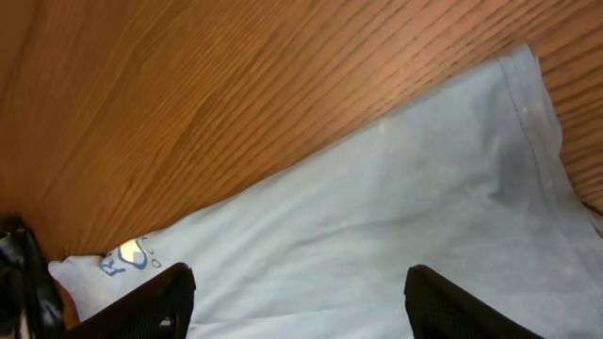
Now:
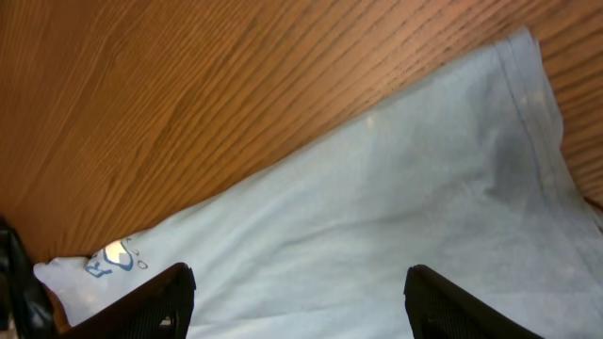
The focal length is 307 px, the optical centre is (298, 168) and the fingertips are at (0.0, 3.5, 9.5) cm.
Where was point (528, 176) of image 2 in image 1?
[529, 180]
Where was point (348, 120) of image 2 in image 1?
[361, 126]
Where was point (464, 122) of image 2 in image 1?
[470, 130]
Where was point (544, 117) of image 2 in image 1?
[544, 126]
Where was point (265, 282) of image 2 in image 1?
[276, 282]
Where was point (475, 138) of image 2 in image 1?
[480, 145]
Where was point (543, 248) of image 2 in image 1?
[543, 249]
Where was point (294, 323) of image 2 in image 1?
[302, 322]
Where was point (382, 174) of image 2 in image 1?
[391, 178]
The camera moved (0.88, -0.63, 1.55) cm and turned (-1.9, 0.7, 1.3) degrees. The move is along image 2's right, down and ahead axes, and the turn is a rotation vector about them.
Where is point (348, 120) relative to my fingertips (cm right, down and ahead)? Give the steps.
Same point in image 1: (361, 126)
Lens distortion: small
Without the rotation = (361, 126) rotated by (1.9, -0.7, -1.3) degrees = (356, 114)
Shift in x = 356 - 348 = 8 px, too small to triangulate
Depth ≈ 22.3 cm
Right of the camera = (x - centre x) · depth / focal length = (348 - 298) · 22.3 / 307 = 3.6 cm
Down from the camera = (y - centre y) · depth / focal length = (120 - 168) · 22.3 / 307 = -3.5 cm
From the fingertips = (right, down, depth) - fingertips = (3.6, -3.5, 22.3) - (0.0, 3.5, 9.5) = (3.6, -7.0, 12.8) cm
Between the fingers? no
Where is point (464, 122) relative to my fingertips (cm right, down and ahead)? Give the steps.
Same point in image 1: (470, 130)
Lens distortion: small
Without the rotation = (470, 130) rotated by (1.9, -0.7, -1.3) degrees = (465, 116)
Shift in y = 116 - 122 = -6 px, too small to triangulate
Depth ≈ 18.9 cm
Right of the camera = (x - centre x) · depth / focal length = (464 - 298) · 18.9 / 307 = 10.2 cm
Down from the camera = (y - centre y) · depth / focal length = (122 - 168) · 18.9 / 307 = -2.8 cm
From the fingertips = (right, down, depth) - fingertips = (10.2, -2.8, 18.9) - (0.0, 3.5, 9.5) = (10.2, -6.3, 9.4) cm
Between the fingers? no
